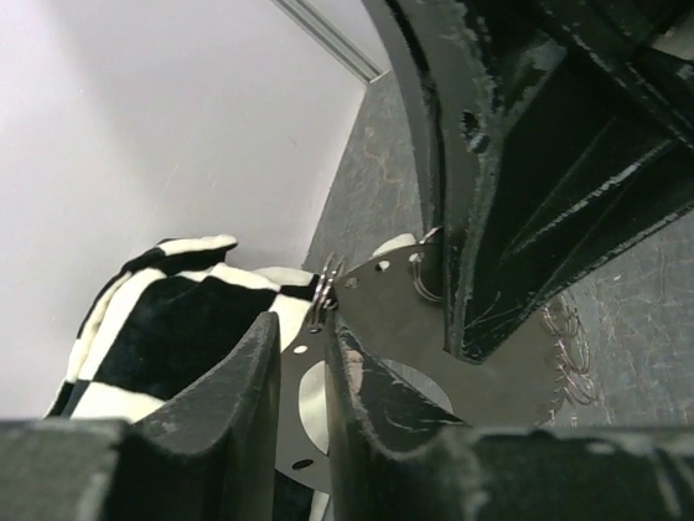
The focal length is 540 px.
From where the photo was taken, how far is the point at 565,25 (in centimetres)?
8.6

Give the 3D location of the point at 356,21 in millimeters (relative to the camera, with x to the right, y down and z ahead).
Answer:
(14, -414, 927)

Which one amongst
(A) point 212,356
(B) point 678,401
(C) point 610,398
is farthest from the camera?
(A) point 212,356

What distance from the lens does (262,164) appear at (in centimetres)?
84.9

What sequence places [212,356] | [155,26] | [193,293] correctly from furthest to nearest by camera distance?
[155,26] → [193,293] → [212,356]

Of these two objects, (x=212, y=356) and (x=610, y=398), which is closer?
(x=610, y=398)

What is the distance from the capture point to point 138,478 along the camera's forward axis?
35 mm

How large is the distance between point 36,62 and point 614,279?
0.697 metres

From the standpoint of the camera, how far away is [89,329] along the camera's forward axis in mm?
600

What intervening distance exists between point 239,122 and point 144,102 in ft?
0.499

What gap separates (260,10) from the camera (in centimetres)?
88.4

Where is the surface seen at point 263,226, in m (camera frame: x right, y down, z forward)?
(-0.133, -0.054, 0.838)

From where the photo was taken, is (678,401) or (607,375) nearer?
(678,401)

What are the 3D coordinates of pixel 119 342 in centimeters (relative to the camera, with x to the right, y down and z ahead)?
(-24.2, 8.8, 55.3)

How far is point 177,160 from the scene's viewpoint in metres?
0.758

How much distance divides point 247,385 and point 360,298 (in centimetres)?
5.9

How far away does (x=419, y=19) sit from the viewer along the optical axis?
0.094 meters

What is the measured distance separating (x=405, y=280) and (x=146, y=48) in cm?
74.0

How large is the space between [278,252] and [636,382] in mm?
563

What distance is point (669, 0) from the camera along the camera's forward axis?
0.303 ft

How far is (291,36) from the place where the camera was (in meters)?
0.919

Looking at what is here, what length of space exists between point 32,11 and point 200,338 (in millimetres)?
488

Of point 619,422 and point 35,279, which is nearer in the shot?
point 619,422
